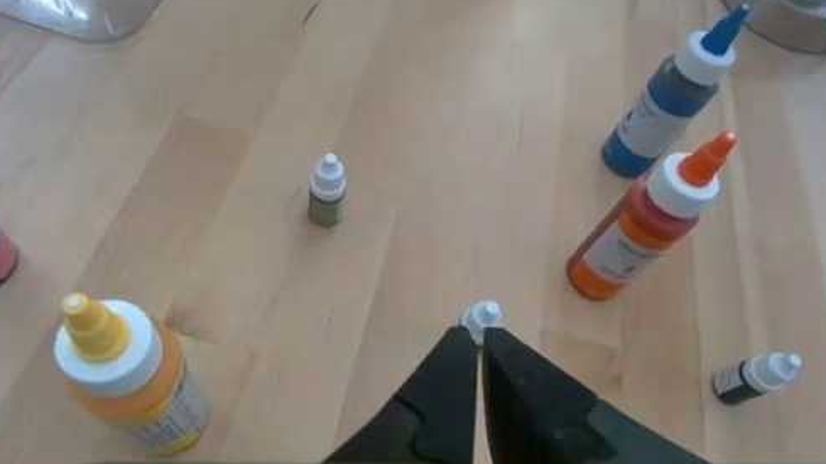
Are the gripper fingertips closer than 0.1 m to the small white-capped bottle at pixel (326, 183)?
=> No
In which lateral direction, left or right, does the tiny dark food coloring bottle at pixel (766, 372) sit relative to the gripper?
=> right
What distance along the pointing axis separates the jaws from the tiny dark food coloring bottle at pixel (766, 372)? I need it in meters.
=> 0.142
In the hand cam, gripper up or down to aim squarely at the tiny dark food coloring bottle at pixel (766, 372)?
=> down
